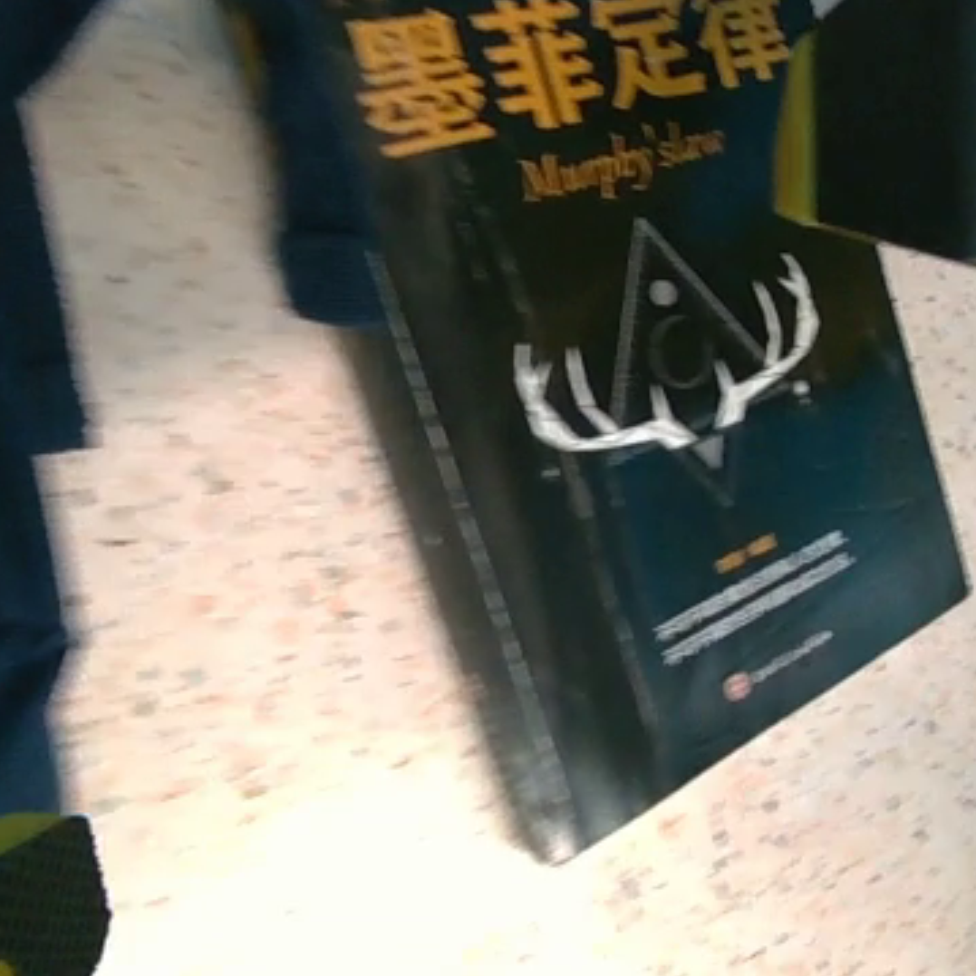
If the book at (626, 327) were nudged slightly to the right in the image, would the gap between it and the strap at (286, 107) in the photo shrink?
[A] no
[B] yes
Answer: A
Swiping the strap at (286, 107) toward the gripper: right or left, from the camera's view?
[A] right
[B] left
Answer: A
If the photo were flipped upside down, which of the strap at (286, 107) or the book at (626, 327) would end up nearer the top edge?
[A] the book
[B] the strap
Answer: A
